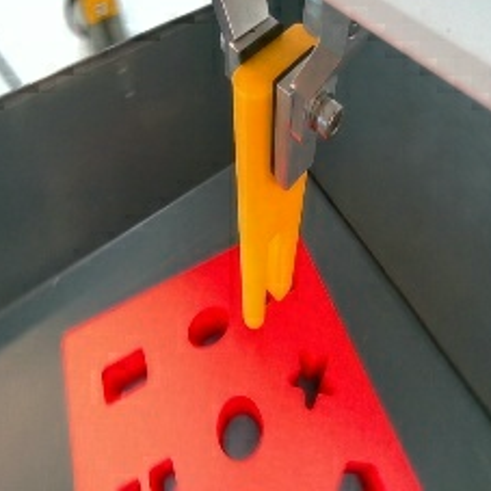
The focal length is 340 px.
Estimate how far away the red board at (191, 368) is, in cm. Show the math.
True size: about 25.0 cm
Edges: (65, 368), (364, 368)
Apparent size = 364 - 65 = 299 px
Distance = focal length * true size / apparent size = 340 * 25.0 / 299 = 28.4 cm
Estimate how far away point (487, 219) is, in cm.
31.3
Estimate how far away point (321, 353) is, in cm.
28.8
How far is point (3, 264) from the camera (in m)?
0.338
